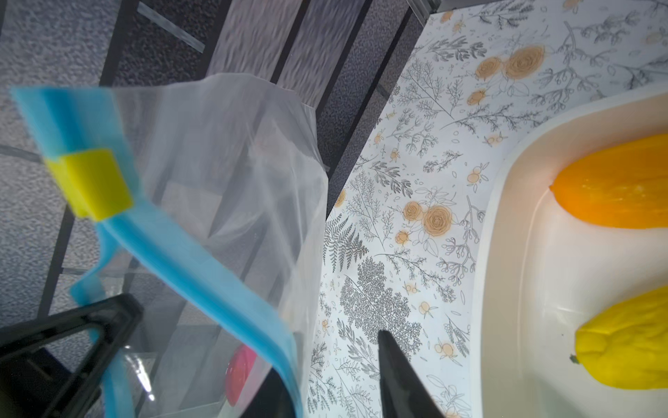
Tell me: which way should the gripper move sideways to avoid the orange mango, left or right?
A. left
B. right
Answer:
A
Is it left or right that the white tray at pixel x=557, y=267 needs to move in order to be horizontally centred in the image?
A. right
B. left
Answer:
B
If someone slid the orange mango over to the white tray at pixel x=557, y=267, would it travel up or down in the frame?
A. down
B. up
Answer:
A
